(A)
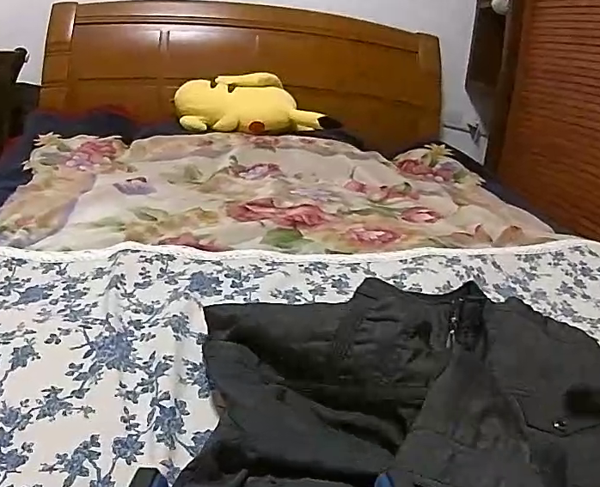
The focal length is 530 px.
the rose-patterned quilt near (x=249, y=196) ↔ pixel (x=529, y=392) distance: 77 cm
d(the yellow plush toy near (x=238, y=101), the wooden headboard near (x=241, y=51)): 27 cm
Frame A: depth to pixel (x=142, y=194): 105 cm
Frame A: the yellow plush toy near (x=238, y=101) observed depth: 161 cm
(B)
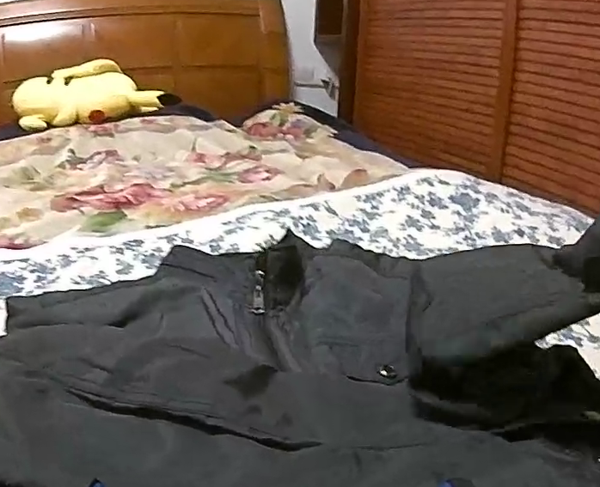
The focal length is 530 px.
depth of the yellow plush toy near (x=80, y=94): 145 cm
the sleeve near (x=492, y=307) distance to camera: 31 cm
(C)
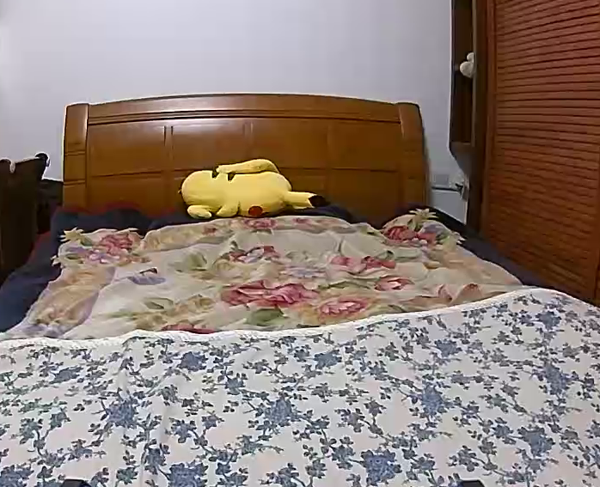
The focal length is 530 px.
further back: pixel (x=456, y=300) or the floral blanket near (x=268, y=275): the floral blanket near (x=268, y=275)
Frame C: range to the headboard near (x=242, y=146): 201 cm
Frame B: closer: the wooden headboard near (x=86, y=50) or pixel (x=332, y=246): pixel (x=332, y=246)
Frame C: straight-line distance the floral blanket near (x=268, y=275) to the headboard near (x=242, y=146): 83 cm
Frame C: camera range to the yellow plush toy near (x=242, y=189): 184 cm
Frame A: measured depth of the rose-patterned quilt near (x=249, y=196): 112 cm
